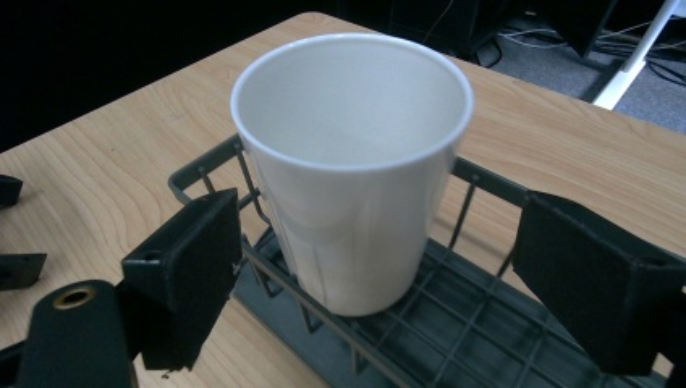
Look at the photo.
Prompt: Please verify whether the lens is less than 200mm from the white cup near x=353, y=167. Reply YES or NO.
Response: YES

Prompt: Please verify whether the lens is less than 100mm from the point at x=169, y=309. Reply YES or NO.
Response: YES

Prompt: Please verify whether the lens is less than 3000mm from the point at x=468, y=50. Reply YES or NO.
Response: YES

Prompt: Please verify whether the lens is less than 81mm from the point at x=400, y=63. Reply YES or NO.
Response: NO

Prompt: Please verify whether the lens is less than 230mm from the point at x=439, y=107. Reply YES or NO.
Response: YES

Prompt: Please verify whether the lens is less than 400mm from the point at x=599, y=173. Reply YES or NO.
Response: YES

